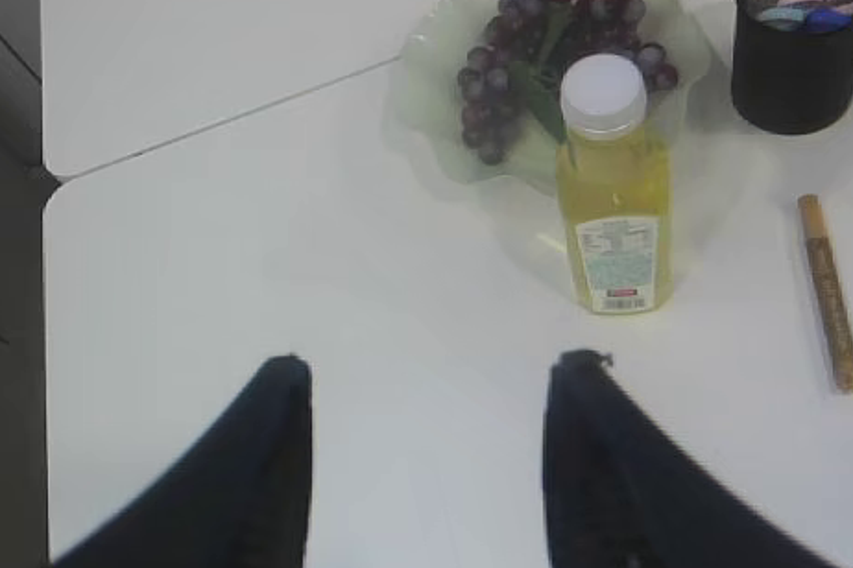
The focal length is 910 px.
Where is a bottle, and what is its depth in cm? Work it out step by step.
Pixel: (615, 163)
Endpoints: (558, 185), (669, 185)
Size in pixels = 669 - 558 = 111 px
True size ~ 5.7 cm
Depth = focal length * true size / size in pixels = 910 * 5.7 / 111 = 46.7 cm
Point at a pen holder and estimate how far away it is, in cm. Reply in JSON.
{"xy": [791, 74], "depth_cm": 57.7}
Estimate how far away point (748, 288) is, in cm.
57.4
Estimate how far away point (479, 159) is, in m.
0.651
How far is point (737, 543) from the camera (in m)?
0.076
